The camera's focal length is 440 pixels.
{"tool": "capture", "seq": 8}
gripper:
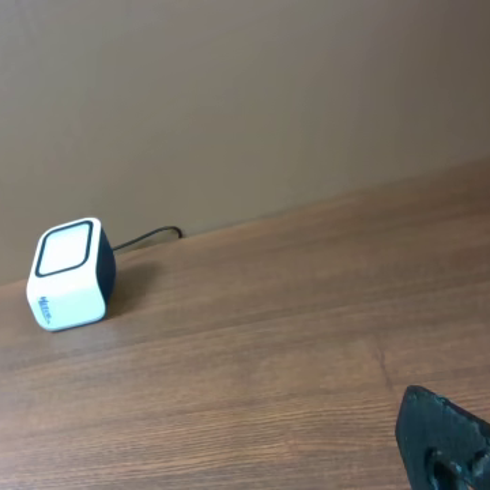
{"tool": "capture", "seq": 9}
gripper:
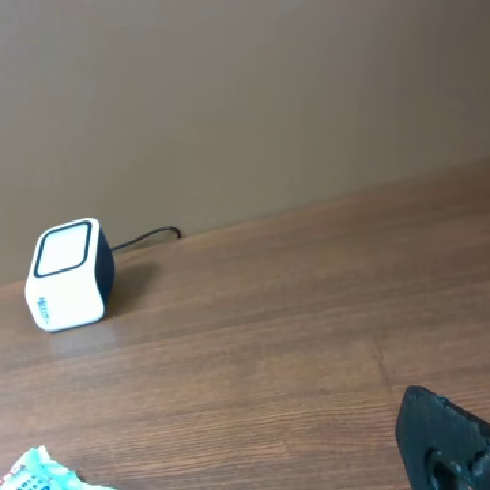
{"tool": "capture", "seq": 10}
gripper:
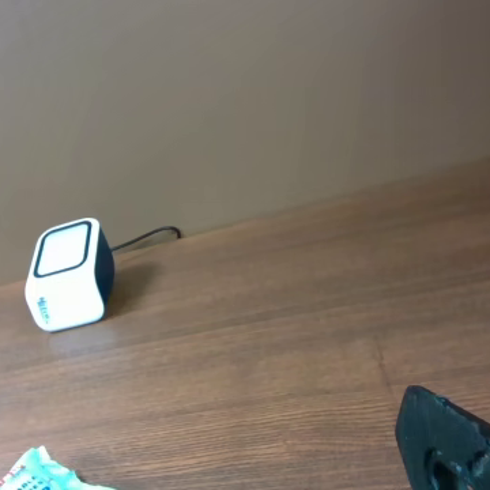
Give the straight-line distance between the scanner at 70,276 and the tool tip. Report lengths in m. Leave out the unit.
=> 0.425
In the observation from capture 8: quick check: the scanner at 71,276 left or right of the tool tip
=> left
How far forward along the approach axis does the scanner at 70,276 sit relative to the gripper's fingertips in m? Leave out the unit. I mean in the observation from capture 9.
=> 0.366
